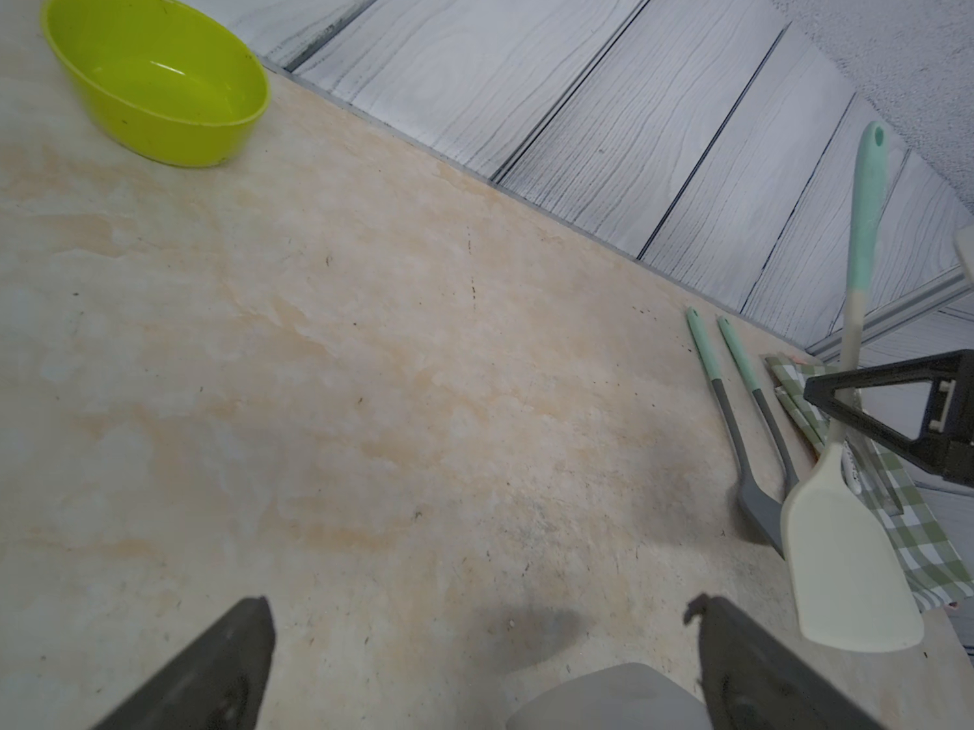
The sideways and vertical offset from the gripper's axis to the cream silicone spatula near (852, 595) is 232 millimetres right and 149 millimetres down.
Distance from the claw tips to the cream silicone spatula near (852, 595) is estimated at 298 millimetres.
